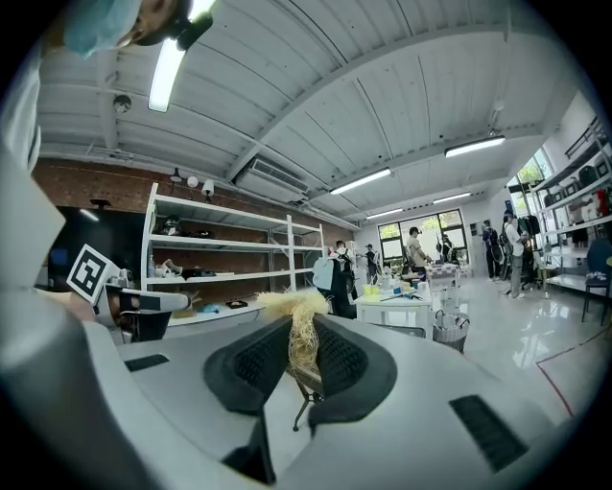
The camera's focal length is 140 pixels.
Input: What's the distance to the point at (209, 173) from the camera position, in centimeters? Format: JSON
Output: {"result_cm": 232.6}
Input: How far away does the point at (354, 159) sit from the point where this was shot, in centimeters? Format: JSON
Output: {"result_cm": 240.2}
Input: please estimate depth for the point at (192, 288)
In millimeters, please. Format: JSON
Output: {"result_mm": 1742}
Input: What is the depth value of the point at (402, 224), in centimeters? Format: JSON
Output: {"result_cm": 484.2}
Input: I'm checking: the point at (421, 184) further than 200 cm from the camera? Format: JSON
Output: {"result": true}
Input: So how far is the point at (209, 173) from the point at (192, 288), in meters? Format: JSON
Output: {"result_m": 2.125}
